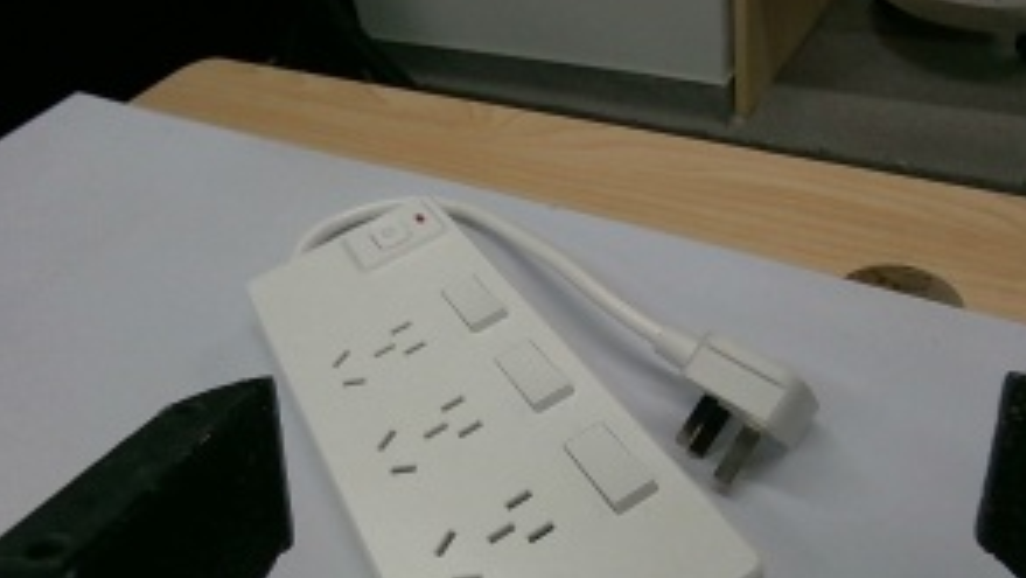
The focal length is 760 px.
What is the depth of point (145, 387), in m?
0.311
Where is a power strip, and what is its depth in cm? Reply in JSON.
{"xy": [565, 565], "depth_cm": 19.7}
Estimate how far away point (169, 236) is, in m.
0.384
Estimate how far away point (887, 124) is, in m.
1.410
